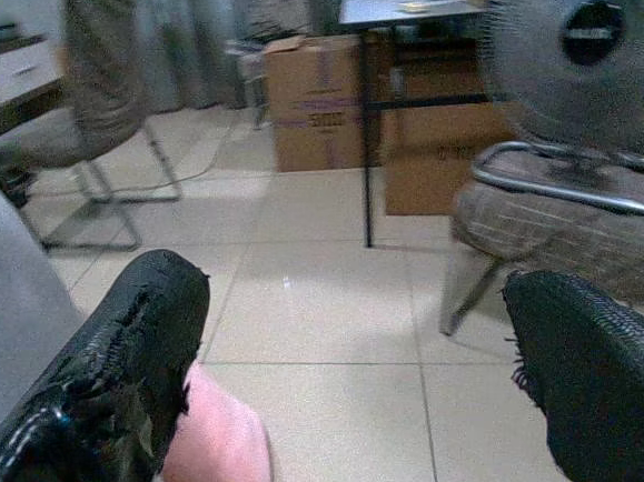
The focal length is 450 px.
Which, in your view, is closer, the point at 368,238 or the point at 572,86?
the point at 572,86

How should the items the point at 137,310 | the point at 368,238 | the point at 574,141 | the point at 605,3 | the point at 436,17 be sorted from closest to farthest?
1. the point at 137,310
2. the point at 605,3
3. the point at 574,141
4. the point at 436,17
5. the point at 368,238

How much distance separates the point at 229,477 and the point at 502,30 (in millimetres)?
915

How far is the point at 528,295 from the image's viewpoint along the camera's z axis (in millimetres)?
92

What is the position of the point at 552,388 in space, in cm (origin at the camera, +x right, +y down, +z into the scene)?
(4.2, 2.7, 8.2)

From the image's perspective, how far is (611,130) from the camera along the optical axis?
0.792 metres

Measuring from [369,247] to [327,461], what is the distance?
713 millimetres

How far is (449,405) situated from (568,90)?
0.648m

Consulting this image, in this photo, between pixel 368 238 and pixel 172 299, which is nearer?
pixel 172 299

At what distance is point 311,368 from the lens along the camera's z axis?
1065mm

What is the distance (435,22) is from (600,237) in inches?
27.03

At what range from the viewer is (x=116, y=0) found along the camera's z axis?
1.274 meters

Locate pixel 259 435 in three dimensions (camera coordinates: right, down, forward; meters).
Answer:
(-0.119, 0.373, 0.865)

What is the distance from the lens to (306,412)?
0.968 metres

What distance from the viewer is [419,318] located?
116.3cm

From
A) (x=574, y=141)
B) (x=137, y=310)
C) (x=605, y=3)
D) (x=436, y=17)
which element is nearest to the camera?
(x=137, y=310)

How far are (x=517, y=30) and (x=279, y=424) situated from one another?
2.927ft

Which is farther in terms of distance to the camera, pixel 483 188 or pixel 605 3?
pixel 483 188

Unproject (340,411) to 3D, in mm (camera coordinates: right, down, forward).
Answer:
(40, 363, 963)

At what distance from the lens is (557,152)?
98.8 centimetres

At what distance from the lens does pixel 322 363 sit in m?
1.075

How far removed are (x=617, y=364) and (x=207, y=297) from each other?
87mm

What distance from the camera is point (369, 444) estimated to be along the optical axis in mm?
896
